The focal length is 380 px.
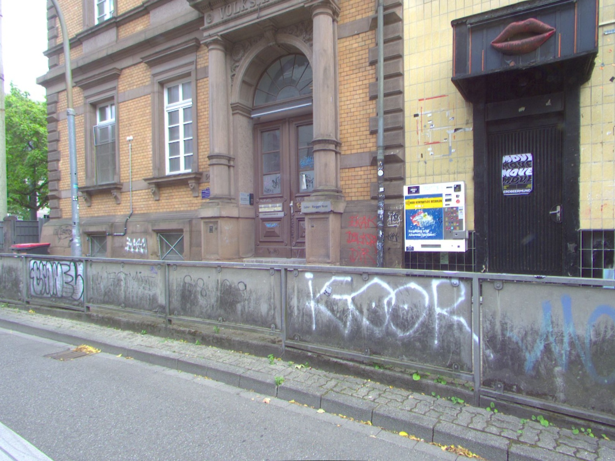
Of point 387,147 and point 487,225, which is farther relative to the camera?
point 387,147

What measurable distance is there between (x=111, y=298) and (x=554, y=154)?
7163 millimetres

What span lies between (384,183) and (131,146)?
7.32 metres

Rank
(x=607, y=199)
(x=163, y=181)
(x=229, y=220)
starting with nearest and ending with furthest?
(x=607, y=199), (x=229, y=220), (x=163, y=181)

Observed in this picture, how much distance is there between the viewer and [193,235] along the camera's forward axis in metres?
8.85

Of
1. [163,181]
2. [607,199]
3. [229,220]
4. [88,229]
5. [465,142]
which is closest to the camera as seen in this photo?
[607,199]

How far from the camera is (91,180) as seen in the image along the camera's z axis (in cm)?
1134

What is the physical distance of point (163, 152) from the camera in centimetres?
989

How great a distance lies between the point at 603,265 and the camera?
496 cm

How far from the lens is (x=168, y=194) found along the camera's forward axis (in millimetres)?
9637

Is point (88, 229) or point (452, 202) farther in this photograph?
point (88, 229)

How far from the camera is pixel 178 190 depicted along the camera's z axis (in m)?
9.45

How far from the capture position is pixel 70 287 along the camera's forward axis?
6763mm

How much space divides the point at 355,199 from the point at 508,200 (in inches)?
101

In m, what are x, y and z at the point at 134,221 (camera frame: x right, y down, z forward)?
(-4.54, -0.23, 10.09)

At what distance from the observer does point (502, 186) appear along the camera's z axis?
5.86 meters

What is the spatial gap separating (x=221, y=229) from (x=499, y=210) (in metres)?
5.32

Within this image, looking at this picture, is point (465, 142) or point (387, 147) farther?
point (387, 147)

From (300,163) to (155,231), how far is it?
410 cm

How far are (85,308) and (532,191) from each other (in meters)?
7.45

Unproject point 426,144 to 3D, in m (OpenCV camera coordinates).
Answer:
(2.01, -1.39, 6.32)

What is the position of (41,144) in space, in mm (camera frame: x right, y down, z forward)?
(-15743, -4897, 23113)

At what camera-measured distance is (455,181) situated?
6062mm
